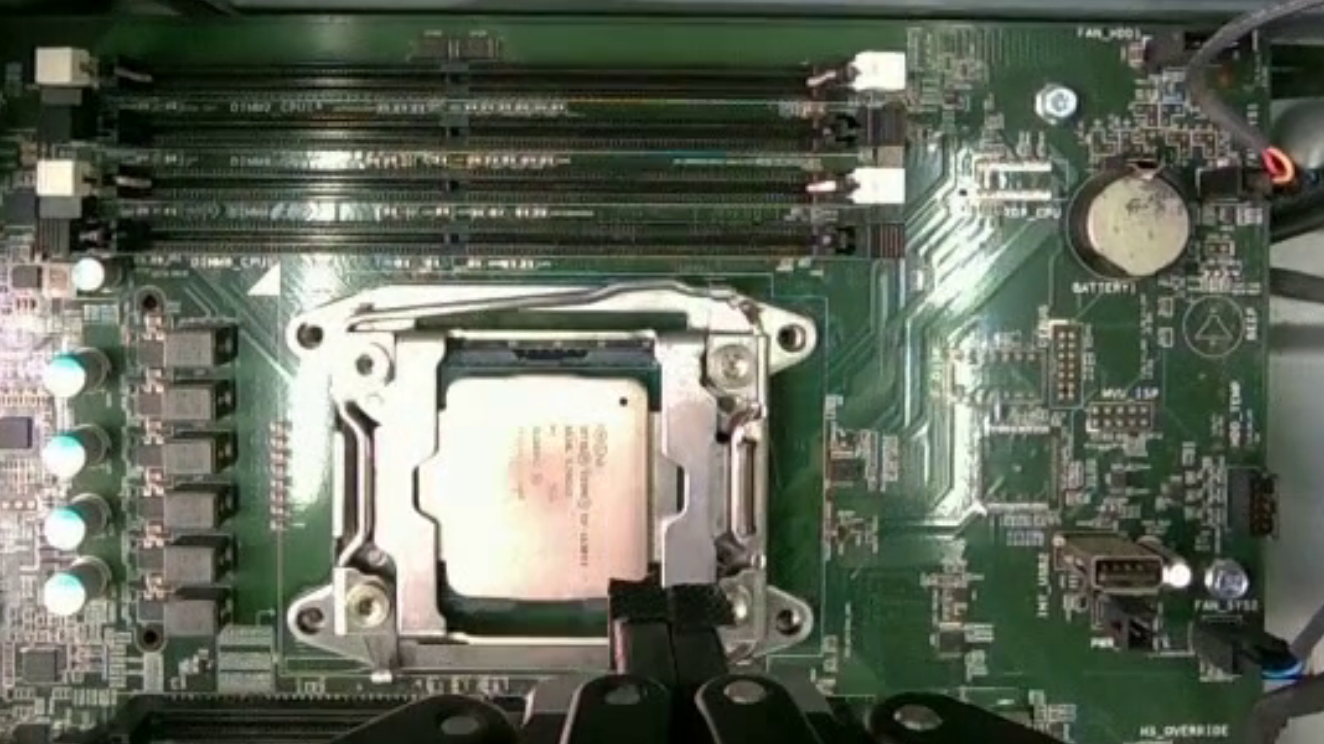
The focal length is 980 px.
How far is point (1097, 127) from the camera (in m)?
0.193
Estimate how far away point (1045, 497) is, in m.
0.194
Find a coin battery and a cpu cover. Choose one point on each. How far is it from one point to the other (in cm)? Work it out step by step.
Coin battery: pixel (1126, 221), depth ~ 18.7 cm
Cpu cover: pixel (390, 479), depth ~ 18.6 cm
Difference across the image ~ 14.9 cm
Depth difference = 18.7 - 18.6 = 0.1 cm
Distance = sqrt(difference across the image**2 + depth difference**2) = sqrt(14.9**2 + 0.1**2) = 14.9 cm
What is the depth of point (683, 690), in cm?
11.6
